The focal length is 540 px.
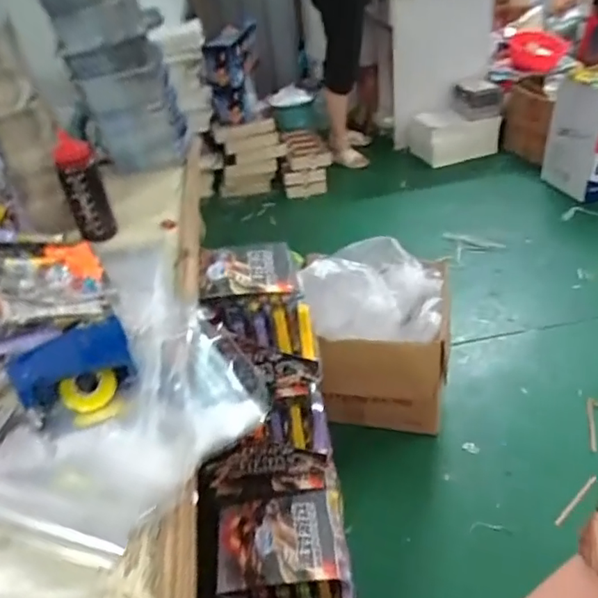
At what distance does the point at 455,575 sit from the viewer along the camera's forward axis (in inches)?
40.87

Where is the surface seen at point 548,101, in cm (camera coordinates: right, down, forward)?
(104.4, -82.5, 225.1)

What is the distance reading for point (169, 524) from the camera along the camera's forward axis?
0.470 m

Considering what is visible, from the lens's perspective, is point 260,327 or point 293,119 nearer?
point 260,327

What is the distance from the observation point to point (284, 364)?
889 mm

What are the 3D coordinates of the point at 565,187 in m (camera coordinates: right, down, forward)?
(1.142, -0.478, 2.302)

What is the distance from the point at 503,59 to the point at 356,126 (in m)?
0.732

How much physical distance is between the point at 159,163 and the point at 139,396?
731mm

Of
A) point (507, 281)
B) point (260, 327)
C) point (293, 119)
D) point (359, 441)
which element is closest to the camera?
point (260, 327)

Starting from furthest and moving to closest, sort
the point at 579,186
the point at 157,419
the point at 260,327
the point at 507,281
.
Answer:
the point at 579,186, the point at 507,281, the point at 260,327, the point at 157,419

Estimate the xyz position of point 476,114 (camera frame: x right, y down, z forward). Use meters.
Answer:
(0.795, -0.826, 2.405)

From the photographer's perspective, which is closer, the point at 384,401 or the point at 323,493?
the point at 323,493

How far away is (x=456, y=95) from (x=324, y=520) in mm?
1974

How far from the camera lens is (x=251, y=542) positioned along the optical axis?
910 mm

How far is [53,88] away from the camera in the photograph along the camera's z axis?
112.0 centimetres

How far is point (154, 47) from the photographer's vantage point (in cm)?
110.8

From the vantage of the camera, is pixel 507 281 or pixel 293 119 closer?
pixel 507 281

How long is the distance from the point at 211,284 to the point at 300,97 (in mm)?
2129

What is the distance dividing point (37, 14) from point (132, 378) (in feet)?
2.535

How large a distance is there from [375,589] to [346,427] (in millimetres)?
420

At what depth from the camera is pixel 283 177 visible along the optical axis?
2.395 metres

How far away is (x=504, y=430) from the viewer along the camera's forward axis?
1258 millimetres

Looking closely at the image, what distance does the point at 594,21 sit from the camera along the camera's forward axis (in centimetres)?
236.6
